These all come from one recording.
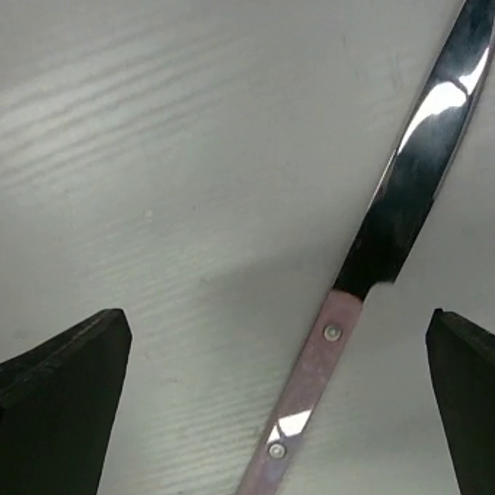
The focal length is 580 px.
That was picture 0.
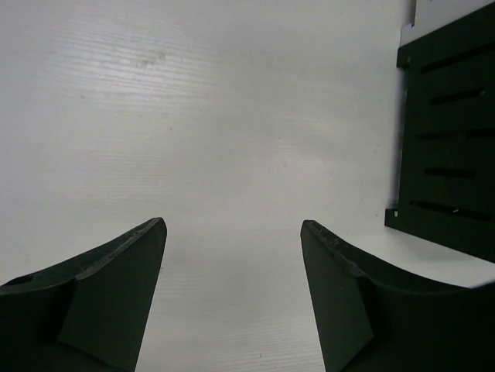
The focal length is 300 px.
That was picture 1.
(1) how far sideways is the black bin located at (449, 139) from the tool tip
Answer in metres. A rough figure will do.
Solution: right 0.17
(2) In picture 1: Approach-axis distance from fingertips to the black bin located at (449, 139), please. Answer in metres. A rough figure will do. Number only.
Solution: 0.11
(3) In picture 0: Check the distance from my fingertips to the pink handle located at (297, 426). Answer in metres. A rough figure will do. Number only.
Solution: 0.06
